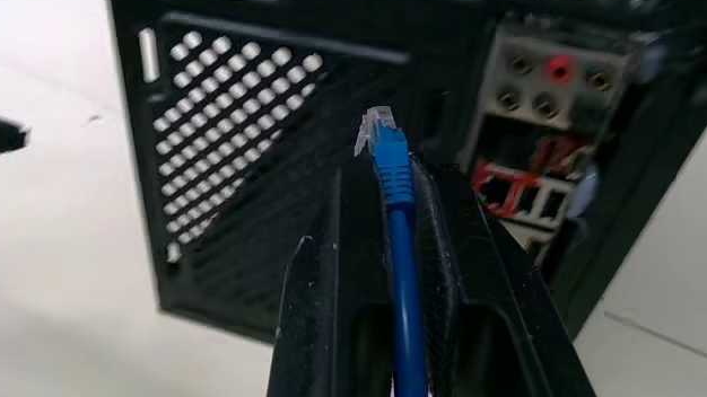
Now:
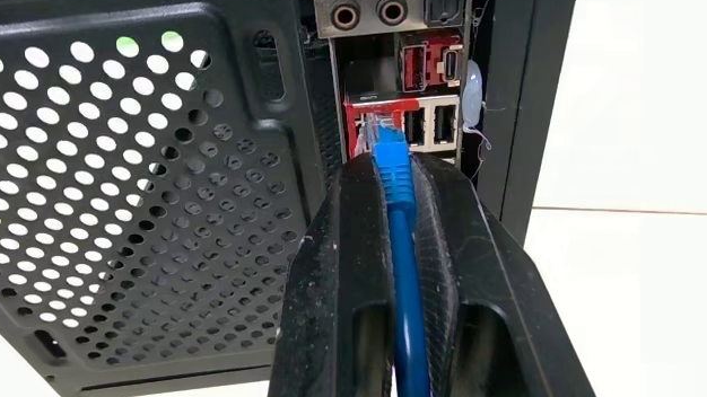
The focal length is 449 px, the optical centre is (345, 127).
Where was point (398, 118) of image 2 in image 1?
[516, 189]
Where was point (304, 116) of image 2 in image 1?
[444, 160]
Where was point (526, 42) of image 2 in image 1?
[643, 166]
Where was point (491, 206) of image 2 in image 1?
[563, 287]
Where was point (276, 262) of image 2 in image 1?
hidden
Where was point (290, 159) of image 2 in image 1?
hidden
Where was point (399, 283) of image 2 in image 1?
on the gripper
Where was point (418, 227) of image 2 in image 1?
on the gripper
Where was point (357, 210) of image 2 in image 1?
on the gripper
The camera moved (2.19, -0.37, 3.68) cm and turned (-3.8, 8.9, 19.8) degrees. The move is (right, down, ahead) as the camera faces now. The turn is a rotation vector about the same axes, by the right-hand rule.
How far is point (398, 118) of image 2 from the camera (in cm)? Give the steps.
Same point in image 1: (516, 189)
Lens distortion: small
Corrected for the turn = (516, 189) rotated by (3.8, -8.9, -19.8) degrees = (446, 110)
Parallax in x = 446 - 398 = 48 px
Pixels from centre = 446 - 345 = 101 px
Depth = (focal length · move right - pixels from centre · move ahead) / parallax = (449 · 2.19 - 101 · 3.68) / 48 = (983.31 - 371.68) / 48 = 611.63 / 48 = 12.7 cm
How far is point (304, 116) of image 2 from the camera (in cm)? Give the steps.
Same point in image 1: (444, 160)
Lens distortion: small
Corrected for the turn = (444, 160) rotated by (3.8, -8.9, -19.8) degrees = (374, 107)
Parallax in x = 374 - 304 = 70 px
Pixels from centre = 374 - 345 = 29 px
Depth = (focal length · move right - pixels from centre · move ahead) / parallax = (449 · 2.19 - 29 · 3.68) / 70 = (983.31 - 106.72) / 70 = 876.59 / 70 = 12.5 cm
